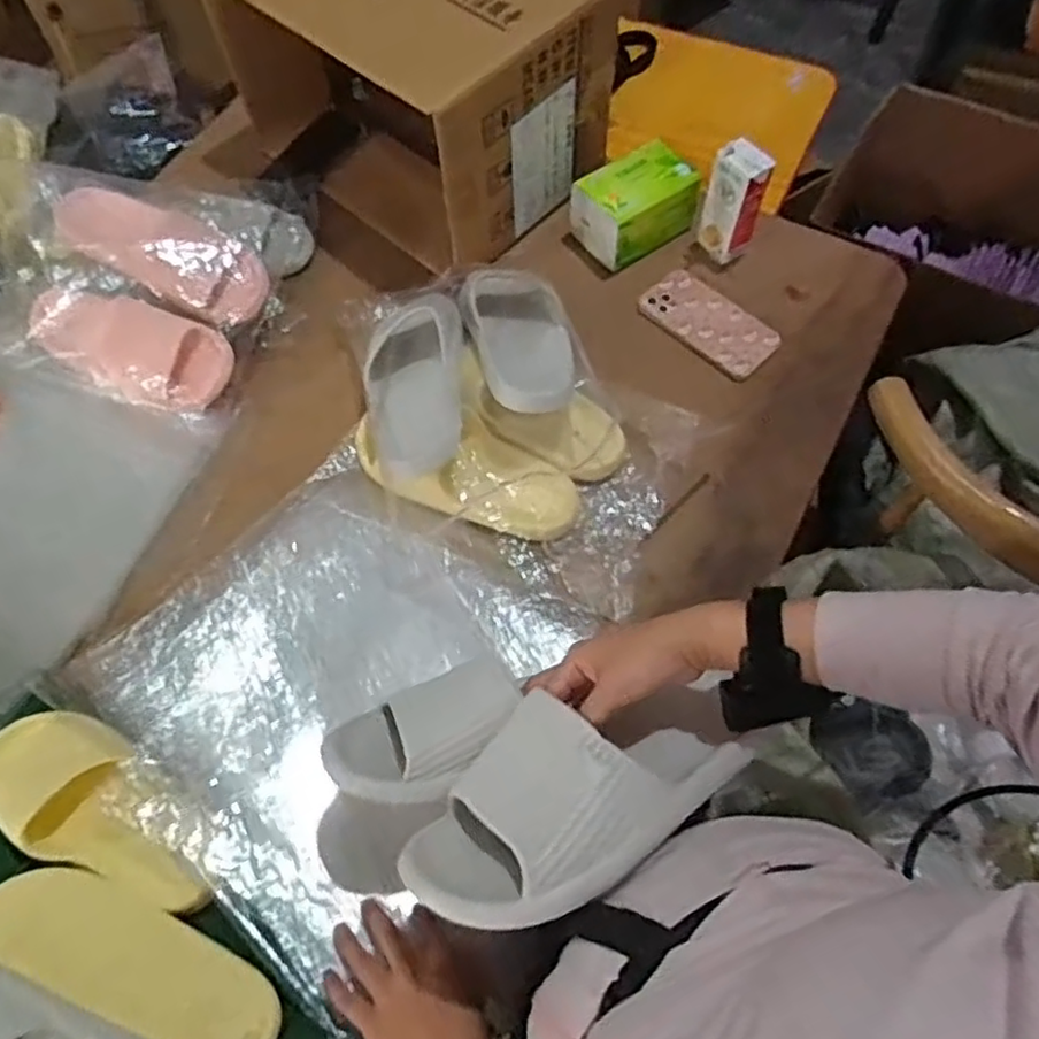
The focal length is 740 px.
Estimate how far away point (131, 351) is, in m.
0.797
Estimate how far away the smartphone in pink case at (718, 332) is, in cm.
86.3
